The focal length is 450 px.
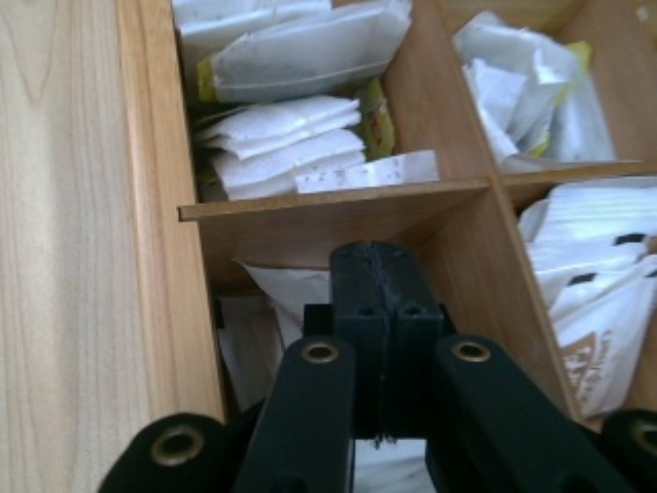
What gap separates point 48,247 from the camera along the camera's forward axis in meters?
0.153

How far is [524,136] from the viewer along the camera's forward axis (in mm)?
146

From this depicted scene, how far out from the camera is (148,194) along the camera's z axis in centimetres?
8.9

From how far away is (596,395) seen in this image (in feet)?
0.425

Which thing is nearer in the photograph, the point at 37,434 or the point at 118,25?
the point at 118,25

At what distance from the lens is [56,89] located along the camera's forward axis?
0.565 ft

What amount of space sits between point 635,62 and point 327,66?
0.322 feet

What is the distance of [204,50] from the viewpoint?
0.381ft

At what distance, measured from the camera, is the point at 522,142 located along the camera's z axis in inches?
5.83

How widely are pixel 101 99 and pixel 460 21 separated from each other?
0.136 metres

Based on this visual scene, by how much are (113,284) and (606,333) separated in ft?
0.502

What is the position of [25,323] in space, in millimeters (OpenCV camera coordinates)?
(-98, 25, 144)

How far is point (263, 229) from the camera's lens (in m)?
0.101

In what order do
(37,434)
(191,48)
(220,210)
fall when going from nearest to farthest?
1. (220,210)
2. (191,48)
3. (37,434)

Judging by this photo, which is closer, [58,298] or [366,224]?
[366,224]

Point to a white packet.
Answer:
(278, 294)

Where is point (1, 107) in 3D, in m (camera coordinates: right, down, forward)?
(-0.122, -0.052, 0.166)

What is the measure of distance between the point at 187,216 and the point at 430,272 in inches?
2.57
